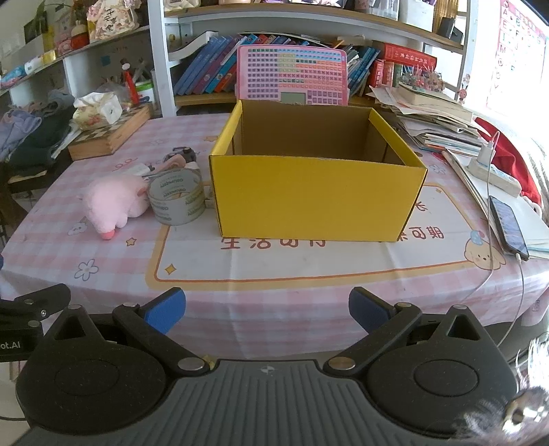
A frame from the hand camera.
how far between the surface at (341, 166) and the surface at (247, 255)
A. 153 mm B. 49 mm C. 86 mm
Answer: A. 153 mm
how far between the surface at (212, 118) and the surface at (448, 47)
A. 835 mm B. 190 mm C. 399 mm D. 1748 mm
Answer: A. 835 mm
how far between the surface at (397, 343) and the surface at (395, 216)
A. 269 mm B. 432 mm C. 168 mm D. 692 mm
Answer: A. 269 mm
